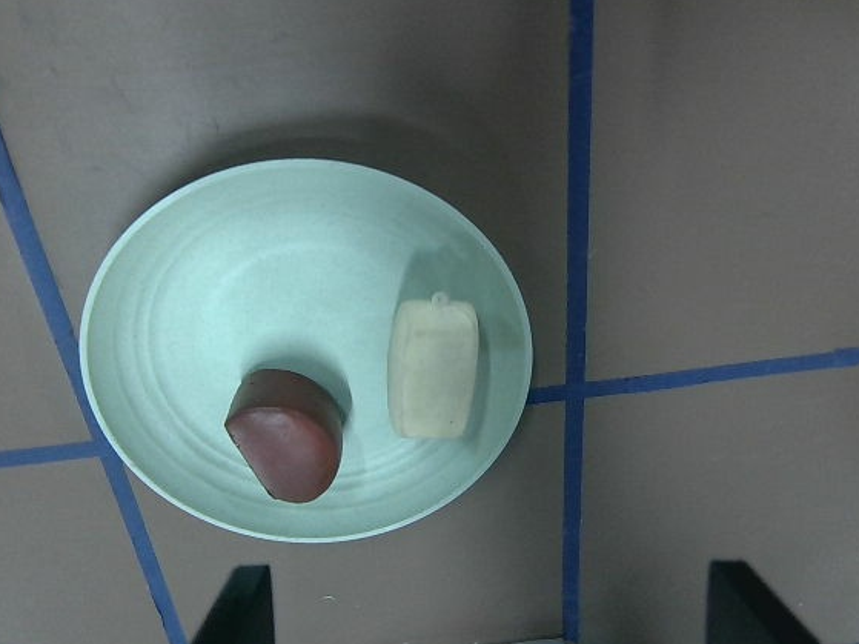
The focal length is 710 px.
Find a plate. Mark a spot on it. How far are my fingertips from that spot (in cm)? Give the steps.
Where the fingertips would meet: pixel (484, 580), depth ≈ 16.0 cm
Plate: pixel (283, 265), depth ≈ 31.7 cm
Forward = object depth - fingertip depth = 31.7 - 16.0 = 15.7 cm
Right of the fingertips ≈ -7.8 cm
Down from the fingertips ≈ -8.4 cm
Straight-line distance = sqrt(forward^2 + right^2 + down^2) = sqrt(15.7^2 + (-7.8)^2 + (-8.4)^2) = 19.4 cm
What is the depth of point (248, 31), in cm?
27.4
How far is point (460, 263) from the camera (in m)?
0.317
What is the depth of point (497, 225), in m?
0.321
